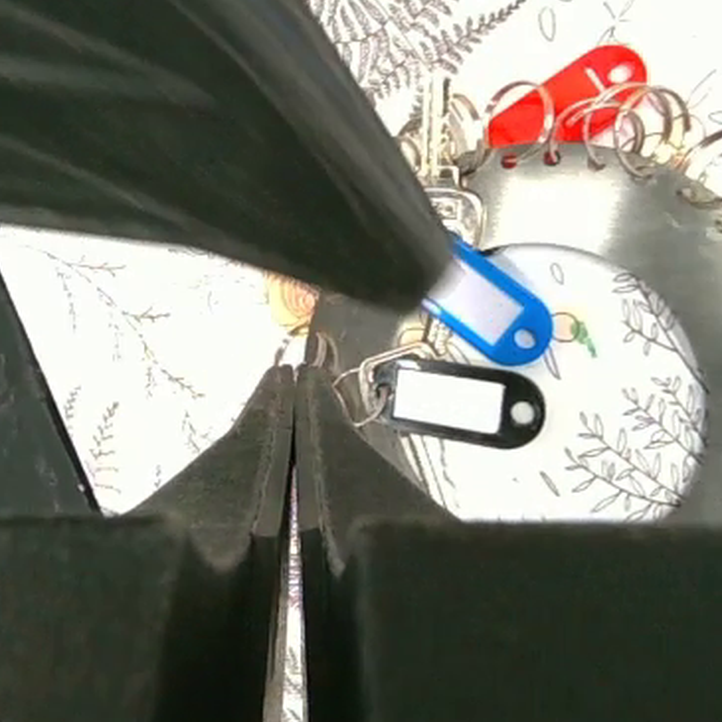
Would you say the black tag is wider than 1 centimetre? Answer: Yep.
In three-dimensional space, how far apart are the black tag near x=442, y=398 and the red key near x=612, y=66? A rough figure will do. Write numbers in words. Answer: Ten centimetres.
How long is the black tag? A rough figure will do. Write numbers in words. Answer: Five centimetres.
